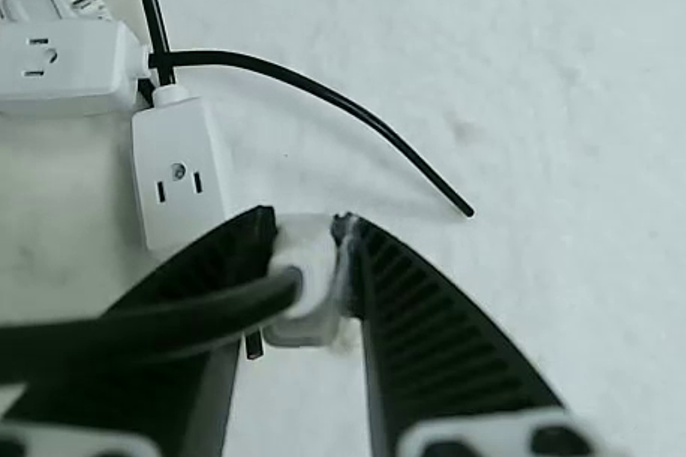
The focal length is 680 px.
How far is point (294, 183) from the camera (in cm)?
23.5
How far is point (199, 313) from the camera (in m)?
0.096
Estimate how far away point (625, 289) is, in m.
0.221
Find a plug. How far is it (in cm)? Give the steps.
Pixel: (178, 159)
Edges: (133, 174), (223, 164)
Size in pixels = √((223 - 133)² + (174 - 164)²) = 91 px
Real size ≈ 2.9 cm
Distance = focal length · real size / size in pixels = 680 · 2.9 / 91 = 21.7 cm
